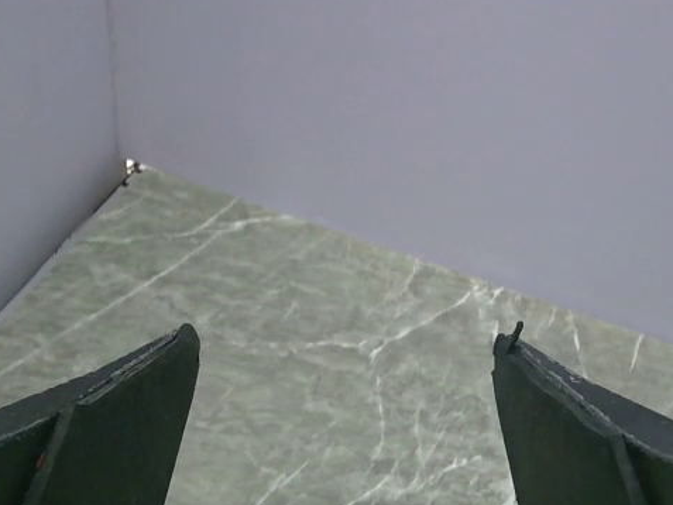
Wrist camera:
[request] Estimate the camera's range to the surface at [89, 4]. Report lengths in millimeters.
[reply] The depth is 543 millimeters.
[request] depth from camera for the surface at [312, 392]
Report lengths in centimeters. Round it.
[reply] The depth is 50 centimeters.
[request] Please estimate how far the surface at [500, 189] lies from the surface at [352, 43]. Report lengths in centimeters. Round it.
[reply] My estimate is 21 centimeters.
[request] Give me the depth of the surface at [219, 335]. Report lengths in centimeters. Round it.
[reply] Close to 52 centimeters.
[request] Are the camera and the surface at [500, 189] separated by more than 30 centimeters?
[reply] yes
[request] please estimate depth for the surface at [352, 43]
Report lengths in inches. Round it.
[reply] I'd say 21 inches.
